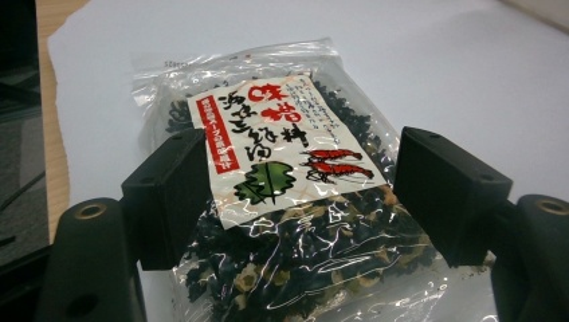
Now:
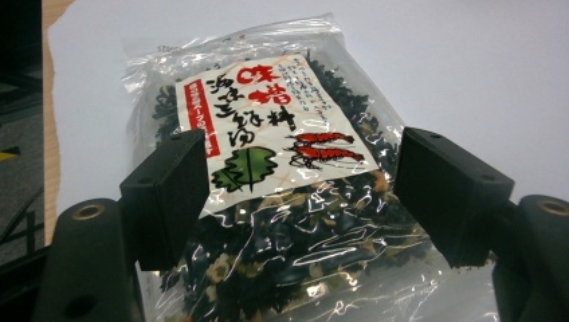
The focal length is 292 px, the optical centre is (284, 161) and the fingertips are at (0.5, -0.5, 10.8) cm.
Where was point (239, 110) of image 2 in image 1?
[254, 126]
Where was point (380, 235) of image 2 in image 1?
[393, 244]
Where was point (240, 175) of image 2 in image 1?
[262, 188]
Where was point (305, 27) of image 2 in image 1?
[306, 49]
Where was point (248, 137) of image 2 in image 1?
[266, 152]
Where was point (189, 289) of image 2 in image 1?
[218, 298]
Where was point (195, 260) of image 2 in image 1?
[222, 270]
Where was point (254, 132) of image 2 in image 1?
[270, 147]
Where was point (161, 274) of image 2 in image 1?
[187, 284]
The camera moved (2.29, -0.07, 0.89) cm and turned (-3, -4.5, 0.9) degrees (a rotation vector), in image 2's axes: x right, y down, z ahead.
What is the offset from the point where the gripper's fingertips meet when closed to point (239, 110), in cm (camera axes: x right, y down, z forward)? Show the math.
Match in image 1: (254, 126)
Lens distortion: small
Corrected for the turn = (254, 126) rotated by (3, 4.5, -0.9) degrees = (276, 111)
Shift in x = 276 − 239 = 37 px
Pixels from centre = 276 − 284 = -8 px
Depth = (focal length × move right − pixels from centre × move ahead) / shift = (292 × 2.29 − (-8) × 0.89) / 37 = (668.68 − (-7.12)) / 37 = 675.8 / 37 = 18.3 cm
Right of the camera = (x − centre x) × depth / focal length = (239 − 284) × 18.3 / 292 = -2.8 cm
Down from the camera = (y − centre y) × depth / focal length = (110 − 161) × 18.3 / 292 = -3.2 cm
Offset = (right, down, depth) − fingertips = (-2.8, -3.2, 18.3) − (0.5, -0.5, 10.8) = (-3.3, -2.7, 7.5) cm
Between the fingers? no
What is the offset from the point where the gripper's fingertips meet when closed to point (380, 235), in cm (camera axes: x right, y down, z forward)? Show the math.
Match in image 1: (393, 244)
Lens distortion: small
Corrected for the turn = (393, 244) rotated by (3, 4.5, -0.9) degrees = (420, 228)
Shift in x = 420 − 380 = 40 px
Pixels from centre = 420 − 284 = 136 px
Depth = (focal length × move right − pixels from centre × move ahead) / shift = (292 × 2.29 − 136 × 0.89) / 40 = (668.68 − 121.04) / 40 = 547.64 / 40 = 13.7 cm
Right of the camera = (x − centre x) × depth / focal length = (380 − 284) × 13.7 / 292 = 4.5 cm
Down from the camera = (y − centre y) × depth / focal length = (235 − 161) × 13.7 / 292 = 3.5 cm
Offset = (right, down, depth) − fingertips = (4.5, 3.5, 13.7) − (0.5, -0.5, 10.8) = (4.0, 4.0, 2.9) cm
Between the fingers? no
